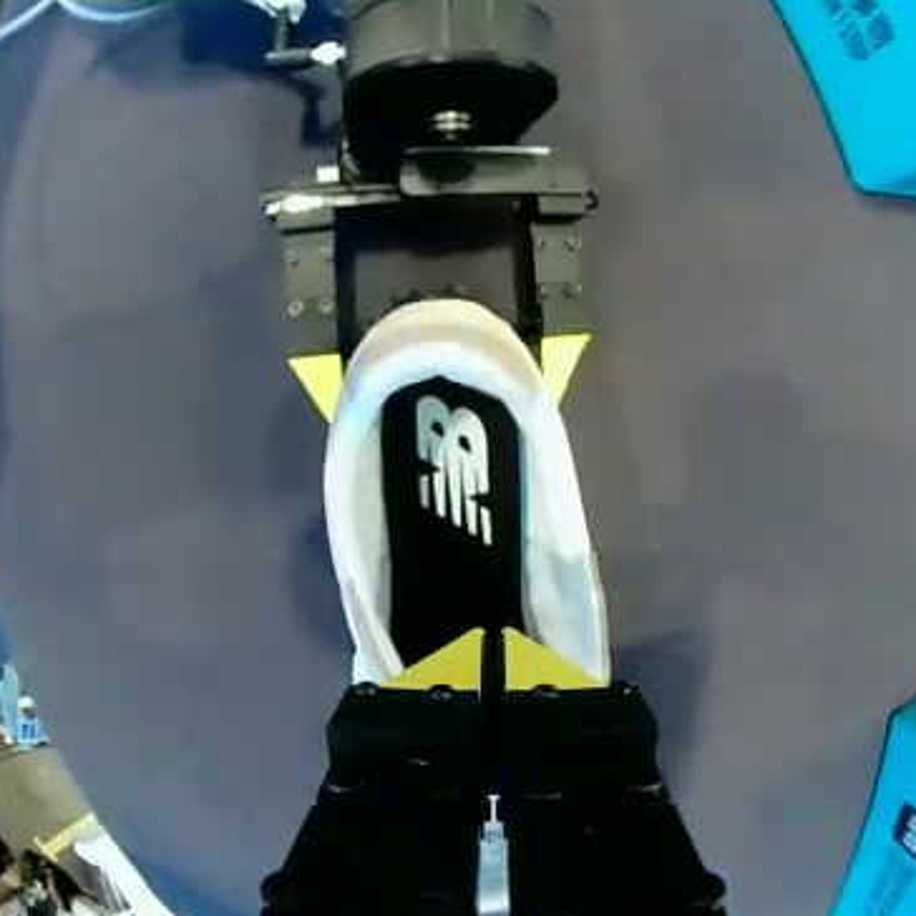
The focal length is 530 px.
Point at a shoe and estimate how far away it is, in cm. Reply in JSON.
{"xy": [456, 529], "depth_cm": 21.5}
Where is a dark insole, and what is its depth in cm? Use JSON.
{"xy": [451, 446], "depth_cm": 21.1}
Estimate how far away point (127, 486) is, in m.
0.239
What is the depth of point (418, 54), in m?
0.113
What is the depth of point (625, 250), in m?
0.259
